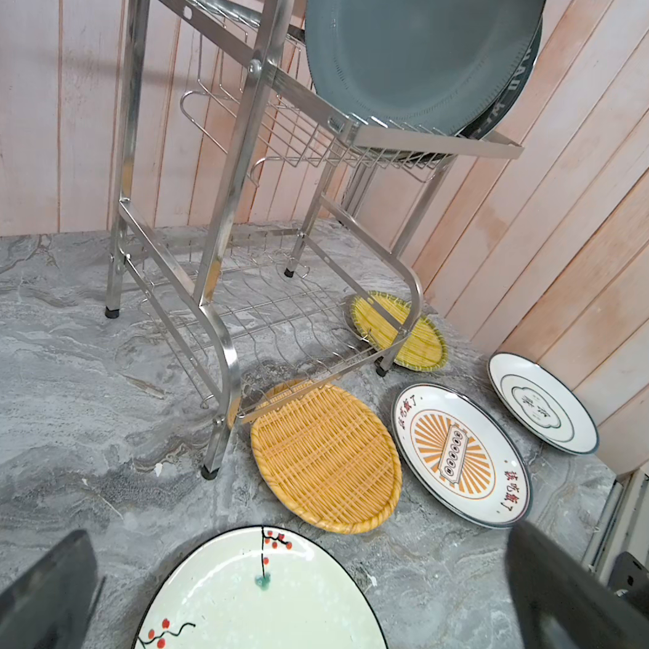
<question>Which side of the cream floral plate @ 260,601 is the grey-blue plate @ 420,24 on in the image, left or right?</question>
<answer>right</answer>
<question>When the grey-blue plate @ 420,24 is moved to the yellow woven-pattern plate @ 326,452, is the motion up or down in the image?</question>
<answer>down</answer>
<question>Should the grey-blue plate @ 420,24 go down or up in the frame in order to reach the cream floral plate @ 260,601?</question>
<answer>down</answer>
